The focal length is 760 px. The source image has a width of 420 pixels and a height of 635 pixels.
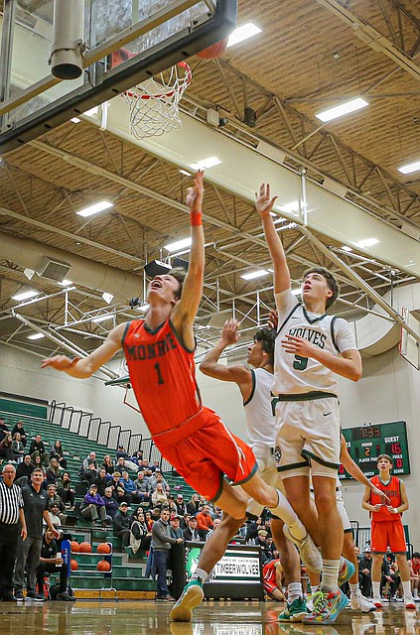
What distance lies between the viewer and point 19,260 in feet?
70.0

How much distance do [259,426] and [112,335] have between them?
1.74 m

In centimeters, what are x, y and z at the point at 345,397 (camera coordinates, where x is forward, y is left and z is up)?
(2725, -486, -288)

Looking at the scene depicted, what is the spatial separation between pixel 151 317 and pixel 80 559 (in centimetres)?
1270

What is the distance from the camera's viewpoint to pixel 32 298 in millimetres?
28297

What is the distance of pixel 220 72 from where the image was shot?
48.8ft

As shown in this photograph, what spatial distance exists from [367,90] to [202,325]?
1350 centimetres

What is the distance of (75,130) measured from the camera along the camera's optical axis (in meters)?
16.7

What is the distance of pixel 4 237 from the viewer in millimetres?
20922

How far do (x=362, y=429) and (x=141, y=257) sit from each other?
31.1 ft

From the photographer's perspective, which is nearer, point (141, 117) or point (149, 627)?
point (149, 627)

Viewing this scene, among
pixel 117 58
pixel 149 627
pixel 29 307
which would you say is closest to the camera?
pixel 149 627

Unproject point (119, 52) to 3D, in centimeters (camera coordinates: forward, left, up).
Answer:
(541, 65, 190)

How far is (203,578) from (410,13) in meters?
12.1

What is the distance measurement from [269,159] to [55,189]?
25.9ft

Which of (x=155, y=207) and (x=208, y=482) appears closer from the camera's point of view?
(x=208, y=482)

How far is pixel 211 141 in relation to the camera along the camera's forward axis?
12898mm

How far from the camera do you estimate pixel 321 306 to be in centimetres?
556

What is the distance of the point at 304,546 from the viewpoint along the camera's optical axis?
5.14 metres

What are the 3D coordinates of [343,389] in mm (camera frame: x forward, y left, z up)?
(27422, -4823, -2610)

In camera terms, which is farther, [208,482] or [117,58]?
[117,58]

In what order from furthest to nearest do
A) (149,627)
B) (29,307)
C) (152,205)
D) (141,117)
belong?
(29,307) → (152,205) → (141,117) → (149,627)

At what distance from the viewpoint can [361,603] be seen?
7.36 m
